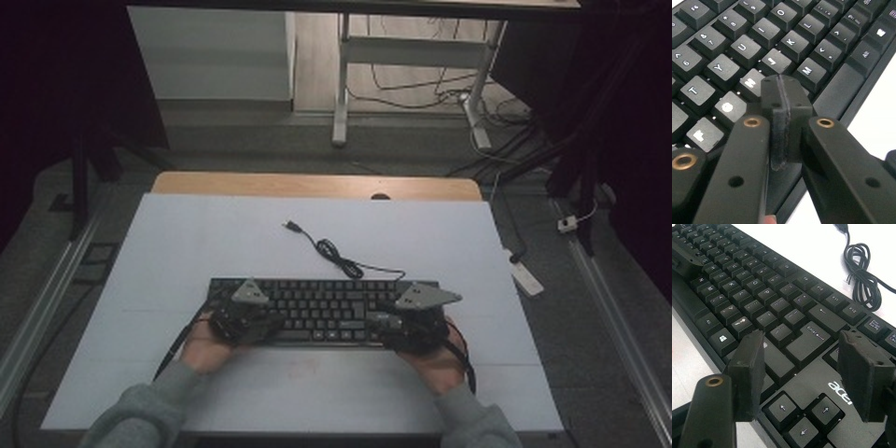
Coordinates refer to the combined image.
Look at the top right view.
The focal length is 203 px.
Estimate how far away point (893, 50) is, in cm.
13.7
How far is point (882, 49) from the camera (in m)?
0.13
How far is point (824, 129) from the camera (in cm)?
6.9
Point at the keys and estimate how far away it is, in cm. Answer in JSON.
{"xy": [682, 69], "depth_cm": 10.6}
